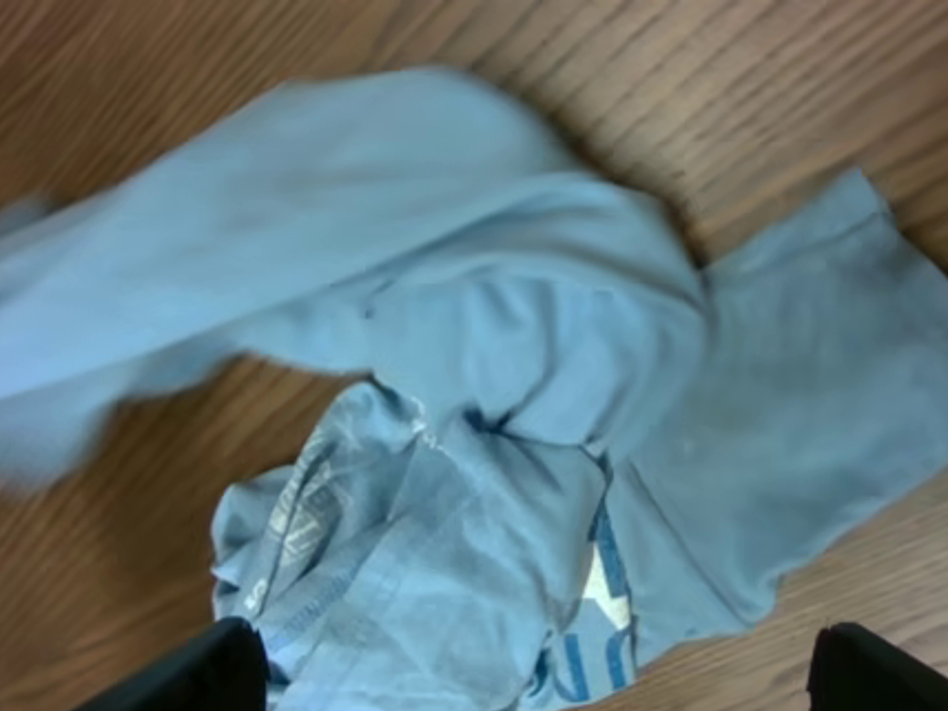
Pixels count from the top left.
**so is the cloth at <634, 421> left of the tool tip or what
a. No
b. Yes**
a. No

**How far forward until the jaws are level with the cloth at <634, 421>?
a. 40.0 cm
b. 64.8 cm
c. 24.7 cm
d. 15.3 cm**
d. 15.3 cm

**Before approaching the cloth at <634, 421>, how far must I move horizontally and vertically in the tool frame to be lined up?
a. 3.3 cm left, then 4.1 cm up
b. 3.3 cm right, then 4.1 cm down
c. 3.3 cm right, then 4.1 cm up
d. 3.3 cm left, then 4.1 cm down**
b. 3.3 cm right, then 4.1 cm down

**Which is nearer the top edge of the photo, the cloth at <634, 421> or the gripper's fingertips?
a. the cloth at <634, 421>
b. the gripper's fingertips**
a. the cloth at <634, 421>

